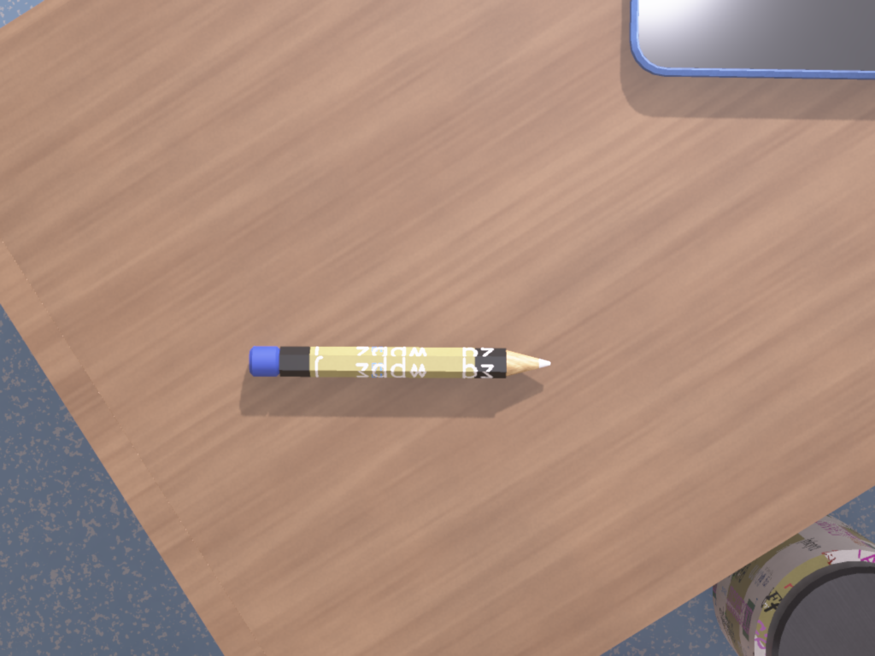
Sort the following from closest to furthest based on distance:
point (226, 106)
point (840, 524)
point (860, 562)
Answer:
point (226, 106) < point (860, 562) < point (840, 524)

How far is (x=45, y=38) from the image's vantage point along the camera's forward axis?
54.9cm

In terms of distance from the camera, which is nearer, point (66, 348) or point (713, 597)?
point (66, 348)

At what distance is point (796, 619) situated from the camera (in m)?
0.628

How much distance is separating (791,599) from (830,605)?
0.50 inches

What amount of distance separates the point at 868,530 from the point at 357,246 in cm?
30.0

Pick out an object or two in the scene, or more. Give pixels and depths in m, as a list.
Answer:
- pencil [389,362]: 0.544 m

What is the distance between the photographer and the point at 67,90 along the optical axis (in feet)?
1.802

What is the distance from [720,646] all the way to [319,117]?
0.317 metres

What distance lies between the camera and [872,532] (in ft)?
2.471

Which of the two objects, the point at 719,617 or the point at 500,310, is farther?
the point at 719,617

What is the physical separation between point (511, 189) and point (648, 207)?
1.60 inches

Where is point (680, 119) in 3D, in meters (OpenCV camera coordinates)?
(0.071, -0.061, 0.549)

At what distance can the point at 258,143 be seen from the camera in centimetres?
55.0

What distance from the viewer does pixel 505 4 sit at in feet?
1.798

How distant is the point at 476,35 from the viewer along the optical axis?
54.8cm

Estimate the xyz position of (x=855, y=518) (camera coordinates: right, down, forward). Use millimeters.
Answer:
(168, 76, 753)

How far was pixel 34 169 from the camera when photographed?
0.550 m
